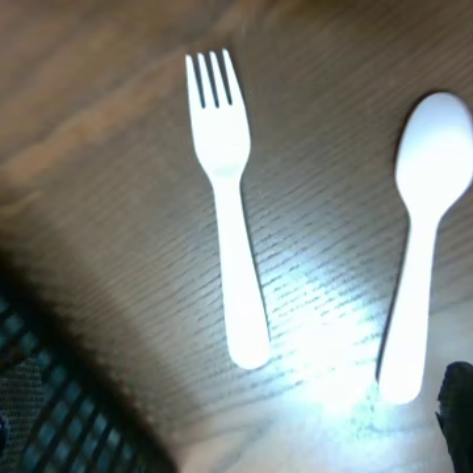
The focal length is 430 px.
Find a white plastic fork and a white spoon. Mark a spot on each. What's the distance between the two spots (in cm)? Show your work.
White plastic fork: at (218, 111), depth ≈ 19.6 cm
White spoon: at (438, 149), depth ≈ 19.0 cm
Difference across the image ≈ 10.0 cm
Depth difference = 19.6 - 19.0 = 0.6 cm
Straight-line distance = √(difference across the image² + depth difference²) = √(10.0² + 0.6²) = 10.0 cm
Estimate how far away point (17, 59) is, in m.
0.200
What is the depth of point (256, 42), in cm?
18.5
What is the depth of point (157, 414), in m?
0.261
